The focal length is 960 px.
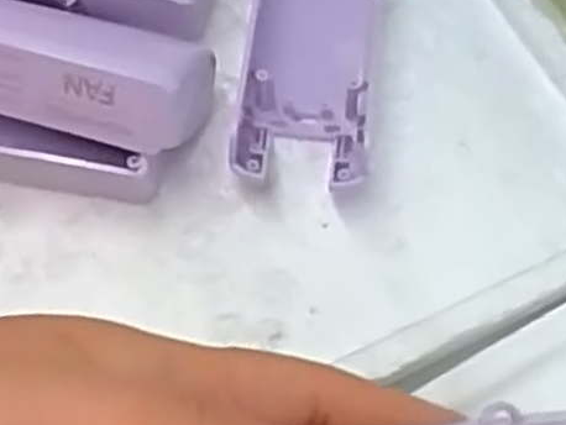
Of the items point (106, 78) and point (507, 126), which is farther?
point (507, 126)

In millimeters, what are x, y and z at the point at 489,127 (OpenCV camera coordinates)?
(70, -29, 324)

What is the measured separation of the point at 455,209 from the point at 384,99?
0.151 ft

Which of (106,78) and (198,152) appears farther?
(198,152)

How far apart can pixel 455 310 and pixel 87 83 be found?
129 millimetres

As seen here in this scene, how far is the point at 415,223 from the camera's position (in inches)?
12.19

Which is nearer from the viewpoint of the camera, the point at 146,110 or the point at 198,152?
the point at 146,110

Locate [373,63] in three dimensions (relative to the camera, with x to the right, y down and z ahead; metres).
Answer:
(0.032, -0.052, 0.332)

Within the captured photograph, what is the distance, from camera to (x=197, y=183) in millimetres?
317

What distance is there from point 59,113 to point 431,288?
0.125 meters

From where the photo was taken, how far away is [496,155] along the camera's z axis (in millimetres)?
320

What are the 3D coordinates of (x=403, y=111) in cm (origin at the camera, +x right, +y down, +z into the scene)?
(4.1, -3.5, 32.6)

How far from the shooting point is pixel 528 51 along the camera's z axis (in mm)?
330

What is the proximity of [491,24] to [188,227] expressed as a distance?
0.129m

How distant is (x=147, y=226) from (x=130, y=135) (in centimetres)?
3.6

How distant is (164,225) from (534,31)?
14.4 cm

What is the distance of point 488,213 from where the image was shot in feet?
1.012

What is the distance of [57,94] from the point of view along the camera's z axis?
28.8cm

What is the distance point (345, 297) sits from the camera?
11.66 inches

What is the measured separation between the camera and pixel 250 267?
30.4cm

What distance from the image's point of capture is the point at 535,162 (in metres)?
0.318
